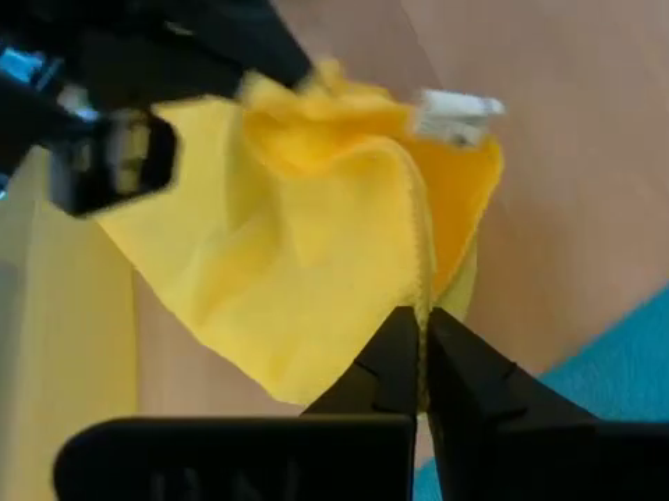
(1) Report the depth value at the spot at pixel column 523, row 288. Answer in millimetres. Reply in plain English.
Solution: Estimated at 144 mm.
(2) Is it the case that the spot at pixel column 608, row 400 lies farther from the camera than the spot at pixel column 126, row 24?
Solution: nope
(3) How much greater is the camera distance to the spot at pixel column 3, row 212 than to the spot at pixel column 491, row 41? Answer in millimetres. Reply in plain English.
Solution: Roughly 231 mm.
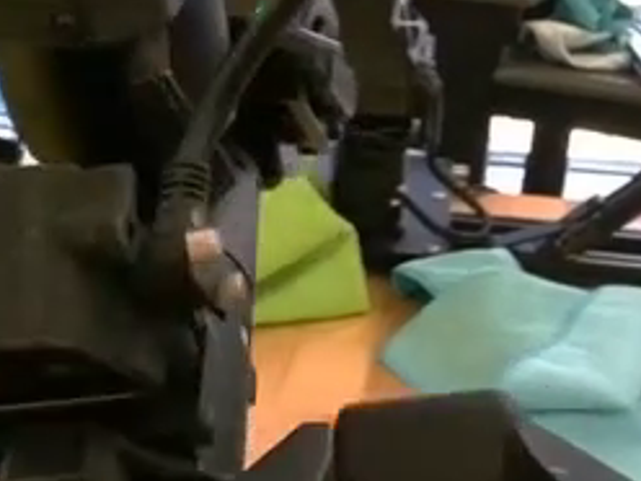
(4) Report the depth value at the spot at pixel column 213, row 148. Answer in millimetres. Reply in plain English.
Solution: Estimated at 162 mm.
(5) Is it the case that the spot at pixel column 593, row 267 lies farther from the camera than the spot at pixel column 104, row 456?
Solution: yep
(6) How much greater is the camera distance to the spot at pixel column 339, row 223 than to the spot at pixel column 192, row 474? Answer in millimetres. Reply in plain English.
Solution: Roughly 360 mm.
